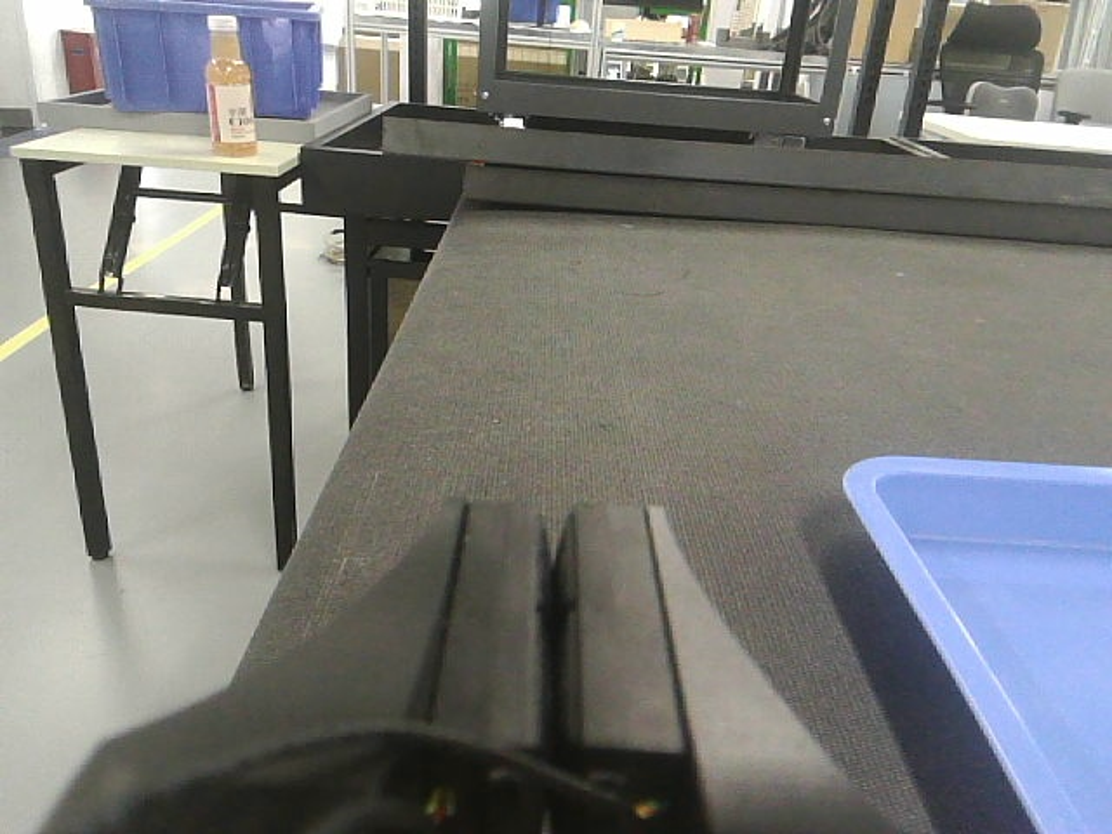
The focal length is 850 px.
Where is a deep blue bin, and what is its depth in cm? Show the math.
Location: (193, 52)
Edge pixels: (101, 59), (322, 59)
Apparent size = 322 − 101 = 221 px
Physical size ≈ 33.0 cm
Distance = focal length × physical size / apparent size = 850 × 33.0 / 221 = 126.9 cm
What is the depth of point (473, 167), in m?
0.90
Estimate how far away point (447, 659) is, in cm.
7.8
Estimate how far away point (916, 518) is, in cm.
38.7
